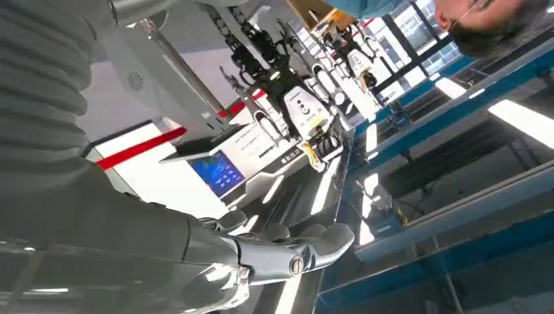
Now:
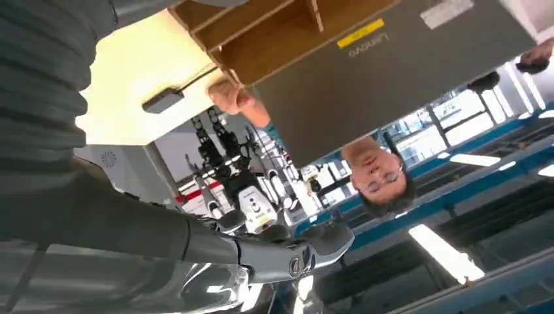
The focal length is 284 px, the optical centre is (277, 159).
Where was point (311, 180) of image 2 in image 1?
[364, 75]
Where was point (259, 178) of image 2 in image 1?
[304, 80]
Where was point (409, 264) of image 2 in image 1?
[490, 146]
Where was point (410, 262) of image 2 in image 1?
[491, 144]
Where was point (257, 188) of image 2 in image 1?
[302, 88]
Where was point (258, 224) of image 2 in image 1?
[310, 126]
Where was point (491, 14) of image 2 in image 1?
out of view
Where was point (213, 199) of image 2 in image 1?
[259, 109]
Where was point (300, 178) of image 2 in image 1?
[351, 75]
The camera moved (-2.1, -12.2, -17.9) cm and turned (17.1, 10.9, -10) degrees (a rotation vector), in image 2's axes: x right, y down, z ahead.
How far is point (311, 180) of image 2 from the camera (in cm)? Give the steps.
Match in image 1: (364, 75)
Lens distortion: small
With the camera's turn undone = (364, 75) rotated by (-17.1, -10.9, 10) degrees = (311, 174)
Disparity in y = 174 - 180 = -6 px, too small to triangulate
Estimated depth ~ 451.4 cm
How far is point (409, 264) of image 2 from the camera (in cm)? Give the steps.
Match in image 1: (490, 146)
Lens distortion: small
With the camera's turn undone = (490, 146) rotated by (-17.1, -10.9, 10) degrees = (415, 260)
Disparity in x = 415 - 409 = 6 px, too small to triangulate
Estimated depth ~ 313.9 cm
